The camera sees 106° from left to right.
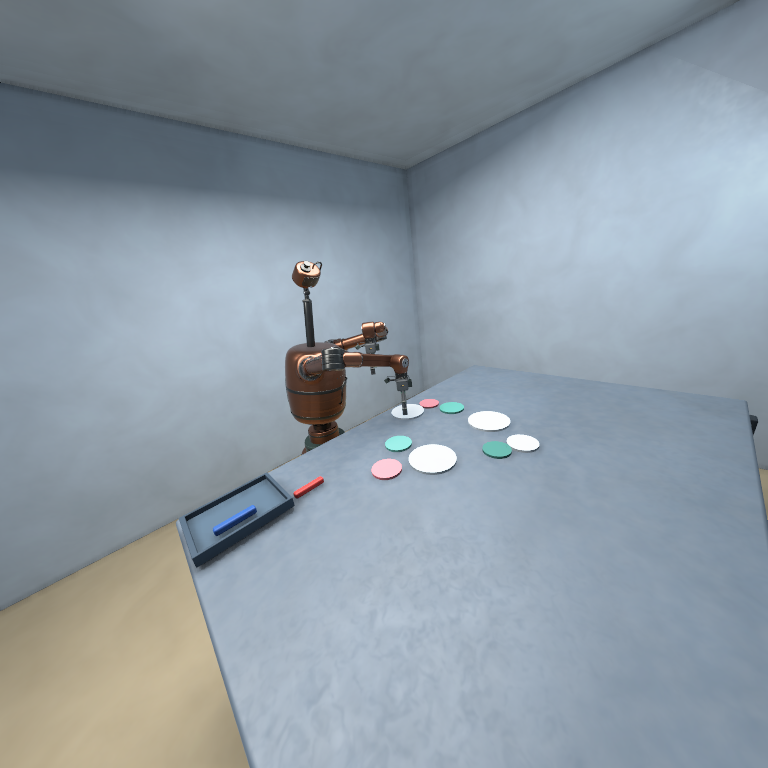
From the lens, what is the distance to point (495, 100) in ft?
6.95

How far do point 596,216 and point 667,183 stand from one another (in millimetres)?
391

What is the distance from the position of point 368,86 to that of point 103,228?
72.75 inches

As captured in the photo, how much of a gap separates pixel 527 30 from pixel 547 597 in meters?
2.55

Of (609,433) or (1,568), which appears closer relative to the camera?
(609,433)

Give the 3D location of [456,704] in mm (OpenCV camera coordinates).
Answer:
(125, 551, 489)

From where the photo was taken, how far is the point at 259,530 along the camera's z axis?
35.91 inches

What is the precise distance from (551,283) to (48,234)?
3498 mm

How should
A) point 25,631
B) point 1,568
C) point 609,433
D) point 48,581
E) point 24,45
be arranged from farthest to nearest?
point 48,581 → point 1,568 → point 25,631 → point 24,45 → point 609,433

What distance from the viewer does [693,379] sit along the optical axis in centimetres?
208.5

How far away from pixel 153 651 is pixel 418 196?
4.17 m

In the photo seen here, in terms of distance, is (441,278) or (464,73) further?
(441,278)

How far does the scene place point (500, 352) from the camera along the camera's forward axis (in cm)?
310.0

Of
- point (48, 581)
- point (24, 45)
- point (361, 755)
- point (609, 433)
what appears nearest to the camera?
point (361, 755)

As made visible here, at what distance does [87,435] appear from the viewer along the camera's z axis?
1822 mm

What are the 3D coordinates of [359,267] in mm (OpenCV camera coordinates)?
(-260, -1235, 3018)

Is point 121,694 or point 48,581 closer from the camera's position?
point 121,694

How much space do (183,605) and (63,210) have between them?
7.601 feet

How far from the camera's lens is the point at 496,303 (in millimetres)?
2961

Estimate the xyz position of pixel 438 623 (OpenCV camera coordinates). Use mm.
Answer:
(116, 510, 606)

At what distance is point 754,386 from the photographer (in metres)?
1.89

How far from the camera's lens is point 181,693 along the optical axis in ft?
4.02

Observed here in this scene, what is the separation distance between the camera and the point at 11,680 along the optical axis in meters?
1.35
